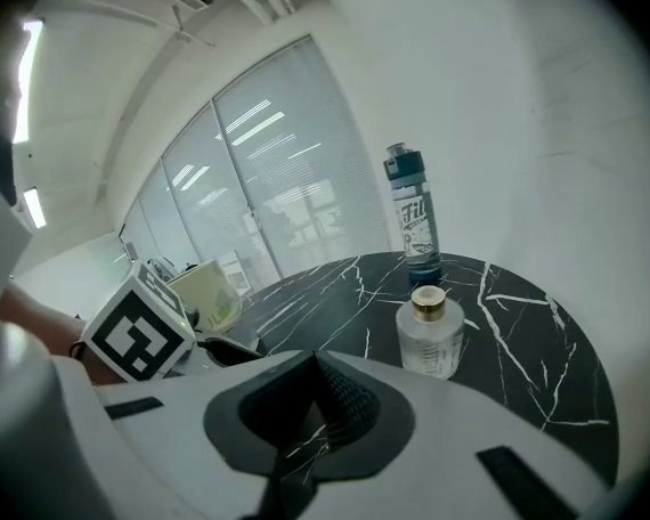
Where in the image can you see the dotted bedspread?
not found
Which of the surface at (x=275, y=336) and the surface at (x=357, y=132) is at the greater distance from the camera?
the surface at (x=357, y=132)
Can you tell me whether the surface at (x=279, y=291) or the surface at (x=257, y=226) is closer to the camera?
the surface at (x=279, y=291)
